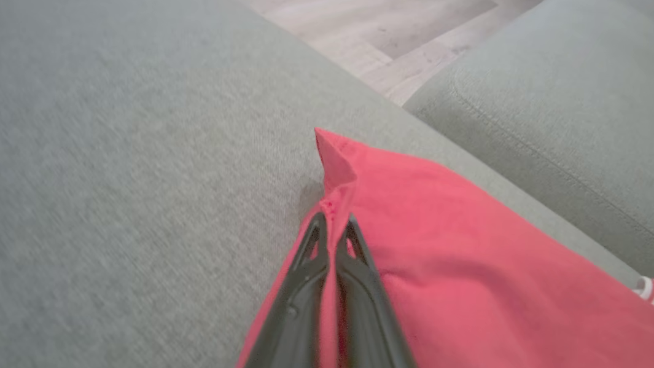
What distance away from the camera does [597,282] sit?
0.515 ft

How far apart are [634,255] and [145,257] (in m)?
0.453

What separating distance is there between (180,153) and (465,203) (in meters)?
0.155

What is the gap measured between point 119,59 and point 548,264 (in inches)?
11.12

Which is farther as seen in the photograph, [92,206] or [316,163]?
[316,163]

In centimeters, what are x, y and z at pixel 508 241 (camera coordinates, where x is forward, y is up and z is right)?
(15.9, -3.1, 9.7)

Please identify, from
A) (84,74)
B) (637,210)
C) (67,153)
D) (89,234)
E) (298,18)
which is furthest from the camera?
(298,18)

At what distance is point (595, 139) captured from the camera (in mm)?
339

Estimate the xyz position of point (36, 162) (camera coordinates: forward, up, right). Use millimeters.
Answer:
(138, 10, -135)

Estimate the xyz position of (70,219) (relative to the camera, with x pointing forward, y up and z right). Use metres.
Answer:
(0.125, -0.015, -0.108)

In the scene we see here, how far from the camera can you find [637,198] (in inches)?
12.18

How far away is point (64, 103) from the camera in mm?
163

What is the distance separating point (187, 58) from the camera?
0.701 feet

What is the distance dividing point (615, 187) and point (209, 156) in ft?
1.328

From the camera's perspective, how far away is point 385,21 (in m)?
1.228

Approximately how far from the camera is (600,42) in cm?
52.8

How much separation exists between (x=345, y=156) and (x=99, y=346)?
13.1cm

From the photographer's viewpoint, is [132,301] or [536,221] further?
[536,221]

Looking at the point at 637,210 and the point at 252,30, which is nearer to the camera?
the point at 252,30

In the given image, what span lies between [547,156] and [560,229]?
6.23 inches

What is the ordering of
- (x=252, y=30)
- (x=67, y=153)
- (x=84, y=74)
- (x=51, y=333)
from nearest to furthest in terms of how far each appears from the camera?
(x=51, y=333), (x=67, y=153), (x=84, y=74), (x=252, y=30)

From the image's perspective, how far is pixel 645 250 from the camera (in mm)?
305

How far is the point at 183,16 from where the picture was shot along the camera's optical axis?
9.97 inches
